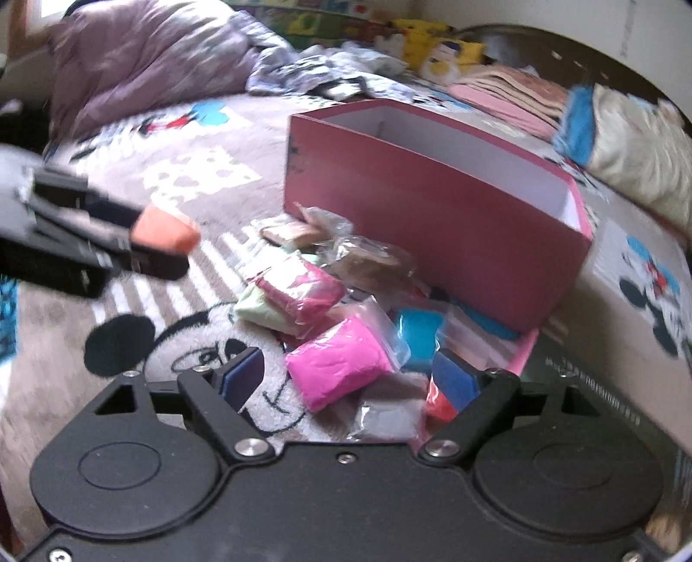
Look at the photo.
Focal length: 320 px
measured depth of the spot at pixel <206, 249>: 0.268 m
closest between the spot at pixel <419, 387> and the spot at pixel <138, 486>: the spot at pixel <138, 486>
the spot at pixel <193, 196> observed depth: 0.326 m
